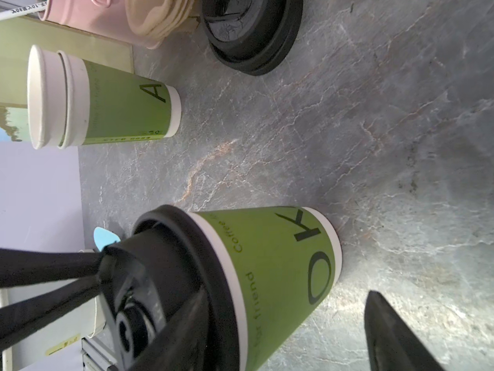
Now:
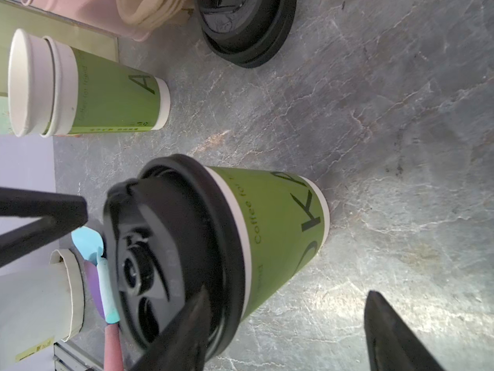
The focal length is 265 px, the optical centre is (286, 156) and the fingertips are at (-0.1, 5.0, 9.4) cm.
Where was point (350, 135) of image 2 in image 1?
[359, 147]
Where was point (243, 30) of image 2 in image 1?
[247, 38]
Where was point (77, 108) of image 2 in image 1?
[89, 120]
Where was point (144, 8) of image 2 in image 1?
[151, 19]
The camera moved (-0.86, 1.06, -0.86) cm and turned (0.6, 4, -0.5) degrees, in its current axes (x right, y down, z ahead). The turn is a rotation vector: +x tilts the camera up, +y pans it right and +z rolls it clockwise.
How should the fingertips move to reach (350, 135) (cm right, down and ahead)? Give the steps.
Same point in image 1: (359, 147)
Lens distortion: small
Without the rotation = (359, 147) rotated by (-0.6, -4, 0.5) degrees = (339, 150)
Disparity in y = 150 - 135 = 15 px
Pixels from centre = 150 - 156 = -6 px
Depth = (focal length * move down - pixels from centre * move ahead) / disparity = (265 * 1.06 - (-6) * (-0.86)) / 15 = (280.9 - 5.16) / 15 = 275.74 / 15 = 18.4 cm
Right of the camera ~ 4.4 cm
Down from the camera ~ -1.3 cm
From the fingertips = (right, down, depth) - fingertips = (4.4, -1.3, 18.4) - (-0.1, 5.0, 9.4) = (4.5, -6.3, 9.0) cm
Would closing now pinch that exact spot? no
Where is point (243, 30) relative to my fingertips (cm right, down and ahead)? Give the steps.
Same point in image 1: (247, 38)
Lens distortion: small
Without the rotation = (247, 38) rotated by (-0.6, -4, 0.5) degrees = (229, 39)
Disparity in x = 229 - 243 = -14 px
Pixels from centre = 229 - 286 = -57 px
Depth = (focal length * move right - pixels from centre * move ahead) / disparity = (265 * (-0.86) - (-57) * (-0.86)) / (-14) = (-227.9 - 49.02) / (-14) = -276.92 / (-14) = 19.8 cm
Right of the camera ~ -3.2 cm
Down from the camera ~ -8.8 cm
From the fingertips = (right, down, depth) - fingertips = (-3.2, -8.8, 19.8) - (-0.1, 5.0, 9.4) = (-3.1, -13.8, 10.4) cm
Would closing now pinch that exact spot? no
